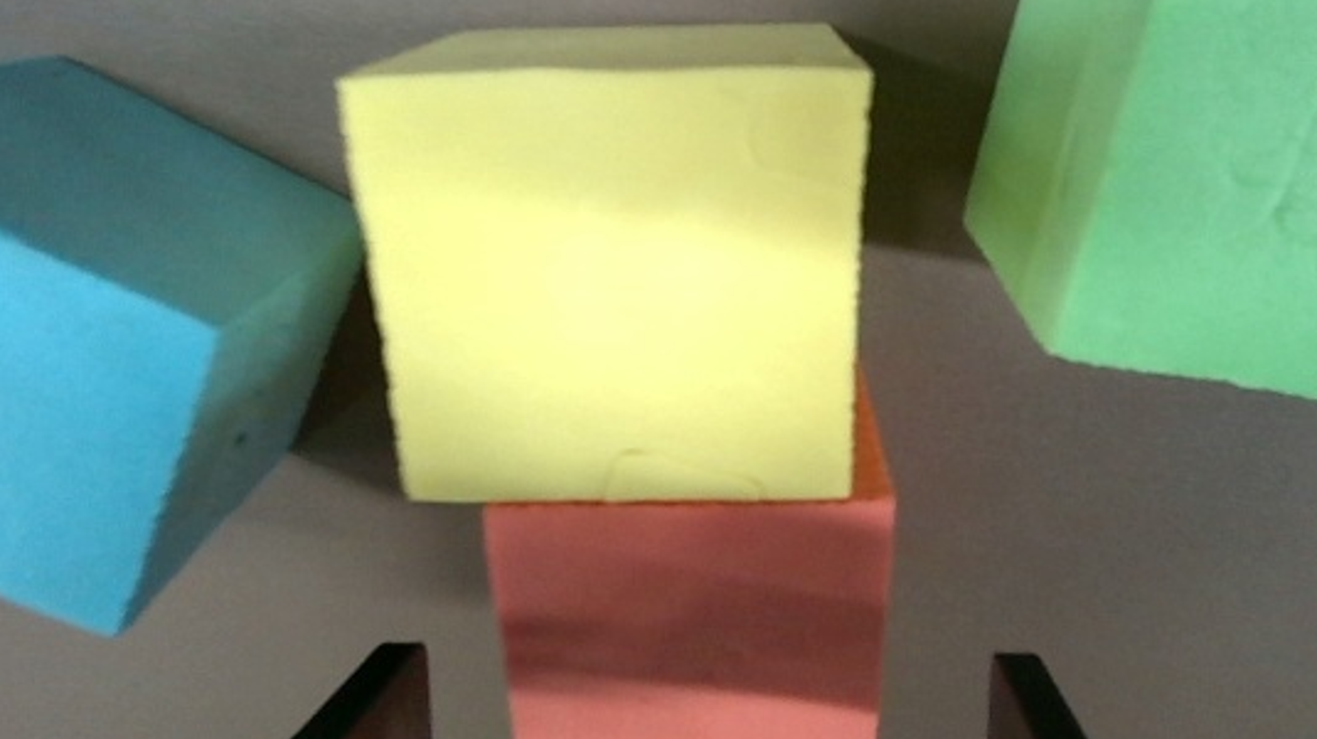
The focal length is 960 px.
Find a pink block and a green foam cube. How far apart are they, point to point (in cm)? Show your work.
Pink block: pixel (695, 644), depth ≈ 14.7 cm
Green foam cube: pixel (1264, 163), depth ≈ 11.9 cm
Gap in the image plane ≈ 10.1 cm
Depth gap = 14.7 - 11.9 = 2.8 cm
Total distance = √(gap in the image plane² + depth gap²) = √(10.1² + 2.8²) = 10.5 cm
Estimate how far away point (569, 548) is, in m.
0.140
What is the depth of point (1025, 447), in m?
0.202
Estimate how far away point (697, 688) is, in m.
0.151
